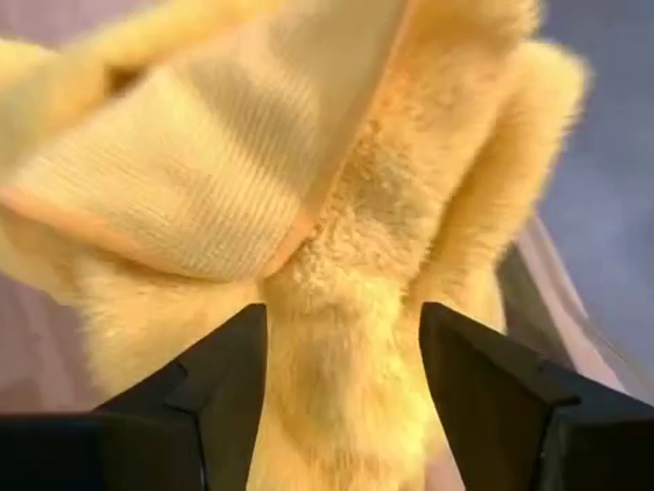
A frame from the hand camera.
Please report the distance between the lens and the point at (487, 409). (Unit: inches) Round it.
3 in.

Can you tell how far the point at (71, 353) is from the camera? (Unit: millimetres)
Roughly 227 mm.

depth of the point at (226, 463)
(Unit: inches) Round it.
I'd estimate 3 in.

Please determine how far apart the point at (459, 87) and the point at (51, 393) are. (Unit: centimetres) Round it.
24 cm or so.

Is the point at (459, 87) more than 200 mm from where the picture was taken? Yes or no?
no

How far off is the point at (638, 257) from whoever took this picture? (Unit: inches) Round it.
10 in, roughly.

